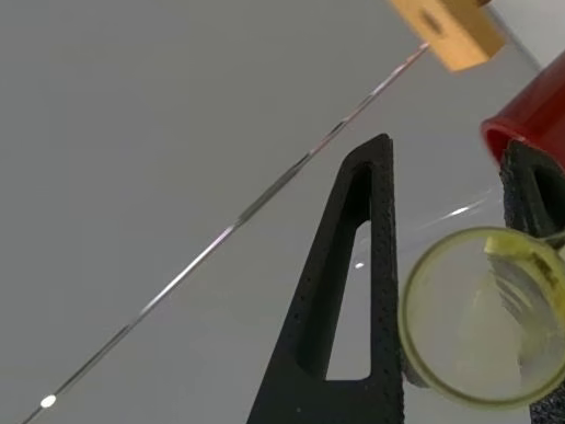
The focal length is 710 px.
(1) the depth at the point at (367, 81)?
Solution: I'd estimate 41.4 centimetres.
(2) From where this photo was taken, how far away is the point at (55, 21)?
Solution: The camera is 40.1 centimetres from the point at (55, 21).
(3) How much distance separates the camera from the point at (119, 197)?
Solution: Depth: 41.5 centimetres.
